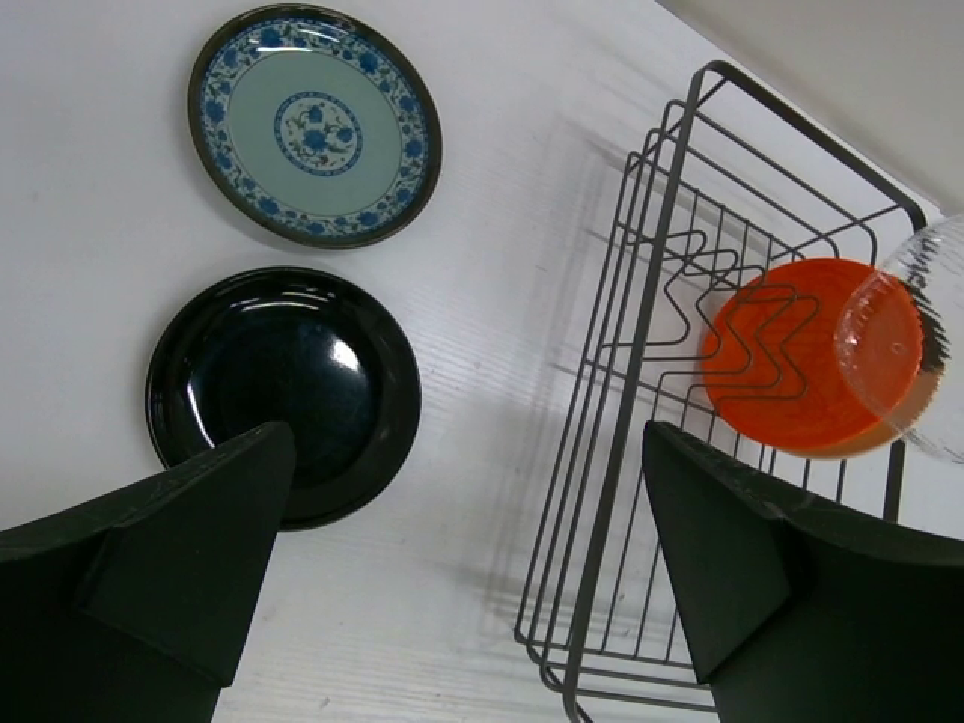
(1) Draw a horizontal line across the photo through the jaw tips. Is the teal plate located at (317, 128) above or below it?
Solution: Above.
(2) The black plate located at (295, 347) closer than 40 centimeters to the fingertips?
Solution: Yes.
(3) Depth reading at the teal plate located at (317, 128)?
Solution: 36.3 centimeters.
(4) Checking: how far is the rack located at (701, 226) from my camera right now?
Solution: 50.6 centimeters.
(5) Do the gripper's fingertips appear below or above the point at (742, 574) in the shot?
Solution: Above.
